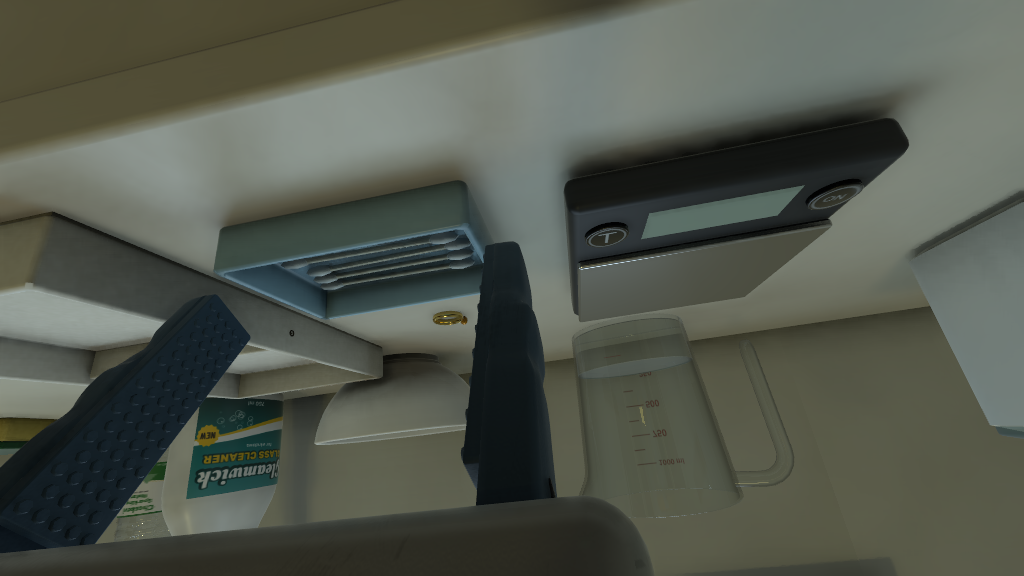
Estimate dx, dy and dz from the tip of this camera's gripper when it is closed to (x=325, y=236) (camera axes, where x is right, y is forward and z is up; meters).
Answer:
(-0.055, -0.002, 0.012)

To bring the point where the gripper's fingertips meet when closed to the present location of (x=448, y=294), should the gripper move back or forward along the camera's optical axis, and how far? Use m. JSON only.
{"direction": "forward", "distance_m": 0.053}

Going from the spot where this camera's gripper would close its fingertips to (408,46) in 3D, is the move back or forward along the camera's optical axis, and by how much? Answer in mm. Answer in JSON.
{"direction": "back", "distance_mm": 45}

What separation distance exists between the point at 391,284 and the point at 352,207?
0.213ft

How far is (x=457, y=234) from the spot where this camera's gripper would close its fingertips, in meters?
0.030

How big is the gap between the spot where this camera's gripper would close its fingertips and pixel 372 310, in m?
0.085

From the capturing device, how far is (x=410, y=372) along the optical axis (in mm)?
341

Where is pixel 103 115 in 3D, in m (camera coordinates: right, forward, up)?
(-0.103, 0.101, 0.044)

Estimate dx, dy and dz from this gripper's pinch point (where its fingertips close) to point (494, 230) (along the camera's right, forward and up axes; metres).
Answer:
(0.000, 0.034, 0.019)

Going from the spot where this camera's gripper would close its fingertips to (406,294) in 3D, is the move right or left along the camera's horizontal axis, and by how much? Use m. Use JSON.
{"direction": "left", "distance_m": 0.043}

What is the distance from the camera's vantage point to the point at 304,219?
138 millimetres

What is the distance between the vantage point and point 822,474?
1.408 ft

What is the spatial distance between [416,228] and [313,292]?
0.293ft

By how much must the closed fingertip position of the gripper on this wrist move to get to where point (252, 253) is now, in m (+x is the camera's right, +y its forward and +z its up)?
(-0.081, 0.001, 0.006)

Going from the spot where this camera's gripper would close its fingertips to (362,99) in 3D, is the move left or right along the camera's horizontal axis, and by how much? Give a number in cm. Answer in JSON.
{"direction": "left", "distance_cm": 3.0}

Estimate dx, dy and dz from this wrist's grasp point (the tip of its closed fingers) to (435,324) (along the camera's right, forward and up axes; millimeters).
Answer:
(-48, 154, -32)

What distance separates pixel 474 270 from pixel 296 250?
0.079 m

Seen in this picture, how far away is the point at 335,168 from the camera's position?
0.122 meters

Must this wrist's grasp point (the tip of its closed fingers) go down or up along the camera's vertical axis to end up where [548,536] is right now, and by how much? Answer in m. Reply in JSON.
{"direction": "down", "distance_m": 0.035}

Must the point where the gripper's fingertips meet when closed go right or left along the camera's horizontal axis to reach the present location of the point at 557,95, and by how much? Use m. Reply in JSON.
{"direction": "right", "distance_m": 0.019}
